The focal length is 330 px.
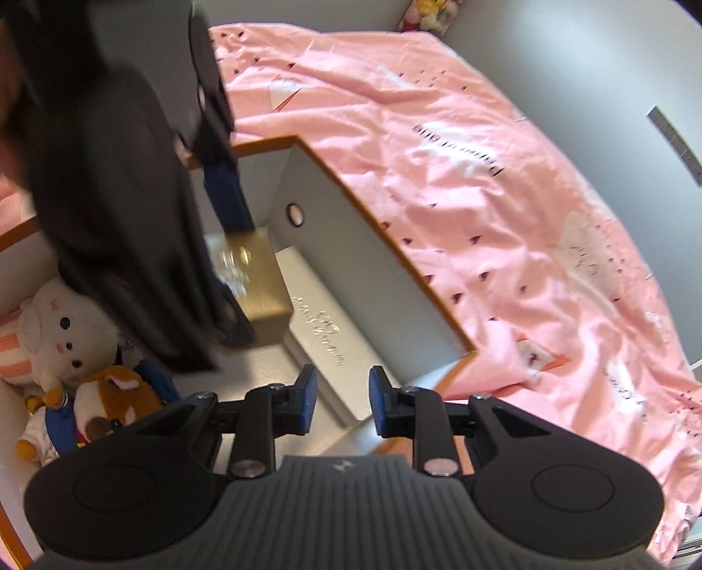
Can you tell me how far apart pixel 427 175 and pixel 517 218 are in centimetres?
15.9

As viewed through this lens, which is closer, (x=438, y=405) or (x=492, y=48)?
(x=438, y=405)

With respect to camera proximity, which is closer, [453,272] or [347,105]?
[453,272]

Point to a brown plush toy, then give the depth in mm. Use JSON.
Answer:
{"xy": [110, 394], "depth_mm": 151}

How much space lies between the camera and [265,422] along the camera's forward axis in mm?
74

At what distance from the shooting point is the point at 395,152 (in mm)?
458

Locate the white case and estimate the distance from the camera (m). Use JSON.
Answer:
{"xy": [325, 337], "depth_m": 0.270}

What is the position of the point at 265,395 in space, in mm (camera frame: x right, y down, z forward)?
(-24, 29, 91)

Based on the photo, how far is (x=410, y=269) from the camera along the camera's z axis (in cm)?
22.1

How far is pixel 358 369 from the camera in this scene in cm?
26.8

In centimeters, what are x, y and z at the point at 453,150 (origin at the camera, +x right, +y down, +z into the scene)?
(17.4, -23.6, 48.1)

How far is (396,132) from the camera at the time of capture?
50.0 cm

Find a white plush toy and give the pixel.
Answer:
(57, 337)

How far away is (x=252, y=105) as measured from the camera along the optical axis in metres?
0.40

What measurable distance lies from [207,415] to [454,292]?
0.30m

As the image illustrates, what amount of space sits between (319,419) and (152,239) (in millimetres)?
226

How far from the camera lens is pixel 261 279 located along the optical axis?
17.3cm

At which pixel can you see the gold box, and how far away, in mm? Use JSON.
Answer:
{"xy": [252, 285], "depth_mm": 170}

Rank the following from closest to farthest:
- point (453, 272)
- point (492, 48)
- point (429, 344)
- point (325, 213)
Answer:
point (429, 344)
point (325, 213)
point (453, 272)
point (492, 48)

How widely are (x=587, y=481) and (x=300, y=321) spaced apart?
24.0 centimetres

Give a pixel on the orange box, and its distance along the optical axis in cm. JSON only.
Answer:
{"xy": [369, 221], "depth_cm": 22.9}

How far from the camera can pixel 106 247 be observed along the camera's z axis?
0.163 ft
